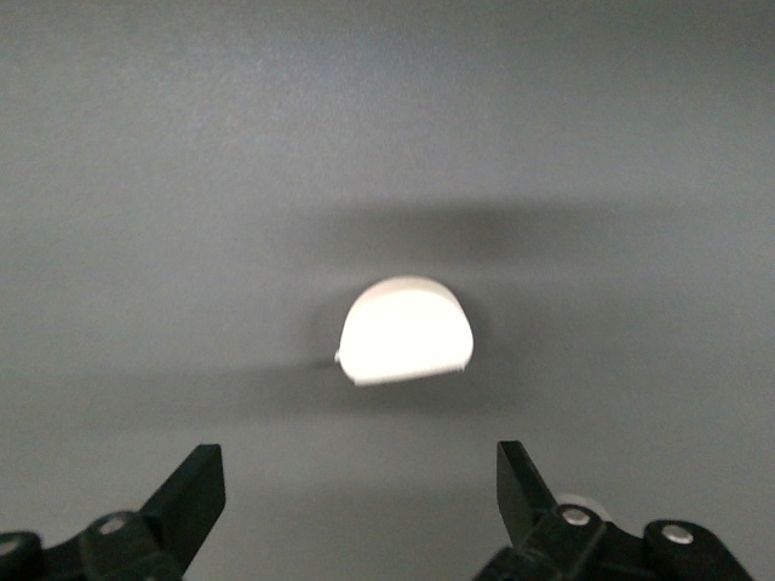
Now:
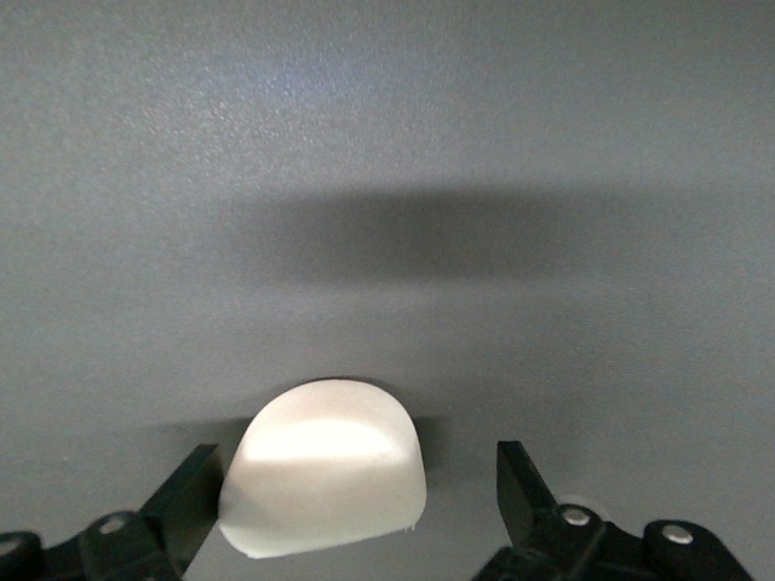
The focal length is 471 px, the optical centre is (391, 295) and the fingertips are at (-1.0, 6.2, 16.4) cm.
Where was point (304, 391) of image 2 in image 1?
[391, 283]
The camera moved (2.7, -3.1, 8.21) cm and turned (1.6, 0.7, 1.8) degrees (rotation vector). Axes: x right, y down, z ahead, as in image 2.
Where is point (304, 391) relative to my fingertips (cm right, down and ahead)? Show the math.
In image 1: (391, 283)
Lens distortion: small
Without the rotation = (391, 283) rotated by (-1.6, -0.7, -1.8) degrees = (385, 296)
Shift in y = 296 - 391 = -95 px
Pixels from centre = 296 - 295 = 1 px
Depth = (focal length * move down - pixels from centre * move ahead) / shift = (471 * (-3.1) - 1 * 8.21) / (-95) = (-1460.1 - 8.21) / (-95) = -1468.31 / (-95) = 15.5 cm
Right of the camera = (x - centre x) * depth / focal length = (304 - 391) * 15.5 / 471 = -2.9 cm
Down from the camera = (y - centre y) * depth / focal length = (391 - 295) * 15.5 / 471 = 3.2 cm
Offset = (right, down, depth) - fingertips = (-2.9, 3.2, 15.5) - (-1.0, 6.2, 16.4) = (-1.9, -3.0, -0.9) cm
Would closing now pinch that exact spot? no
